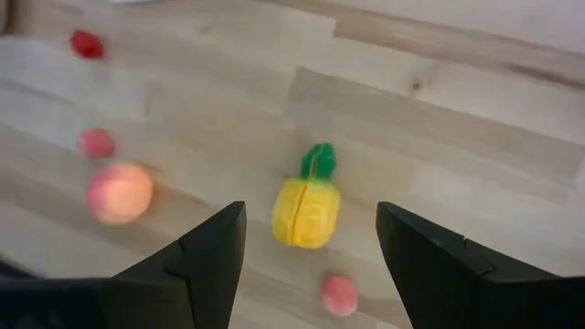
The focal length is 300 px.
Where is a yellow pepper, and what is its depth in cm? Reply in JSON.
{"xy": [306, 210], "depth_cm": 20.6}
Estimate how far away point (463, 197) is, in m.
0.226
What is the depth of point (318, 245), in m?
0.215
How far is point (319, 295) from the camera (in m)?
0.253
